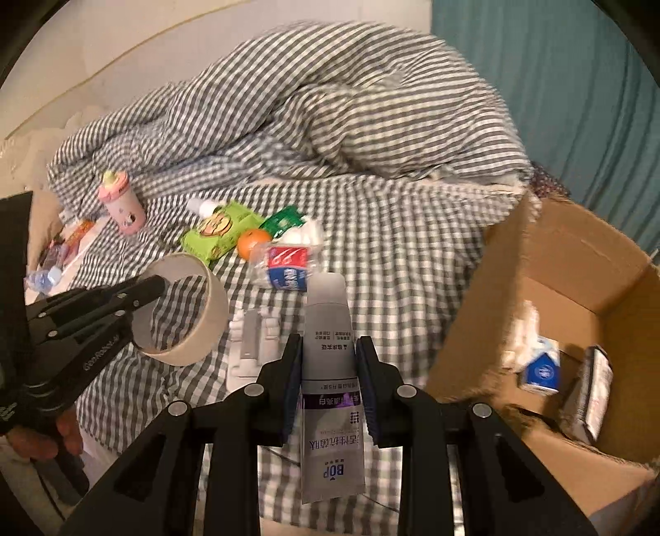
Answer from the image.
How far is the surface at (522, 228) from me, looking through this camera?
About 19.4 cm.
What's the depth to the surface at (239, 312)?
About 31.1 cm.
Where along the depth axis is the surface at (286, 133), counting from the camera?
About 44.5 cm.
